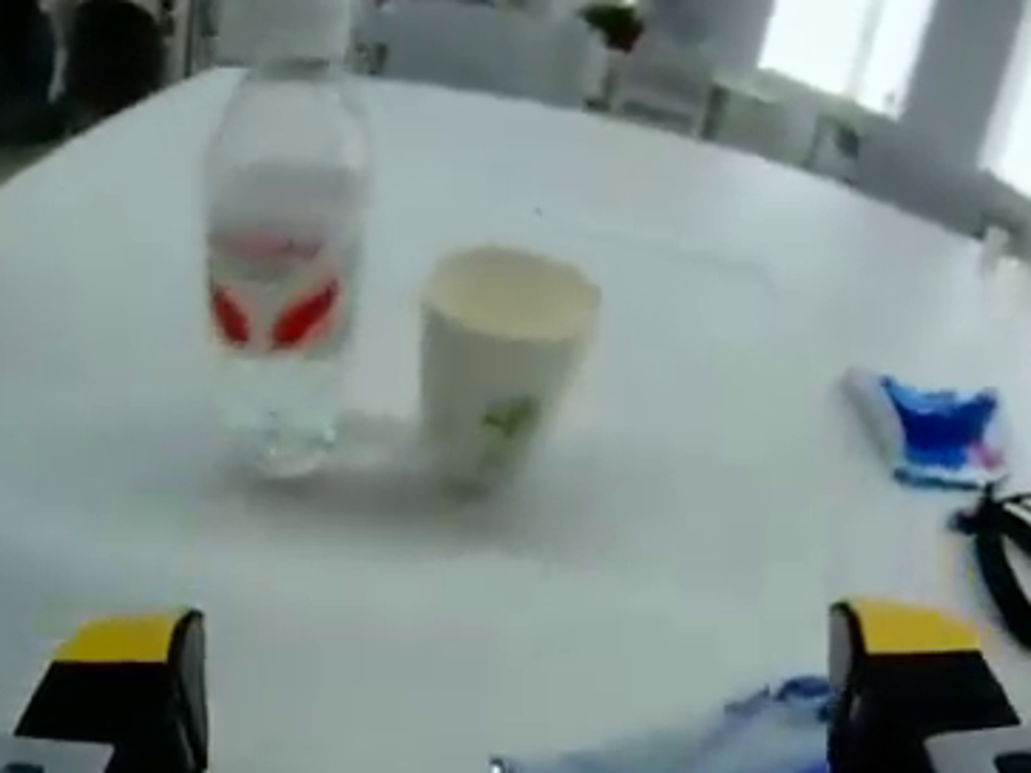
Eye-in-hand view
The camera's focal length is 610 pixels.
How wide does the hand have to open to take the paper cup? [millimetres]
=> 54
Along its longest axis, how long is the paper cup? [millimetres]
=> 94
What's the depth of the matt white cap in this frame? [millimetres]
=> 144
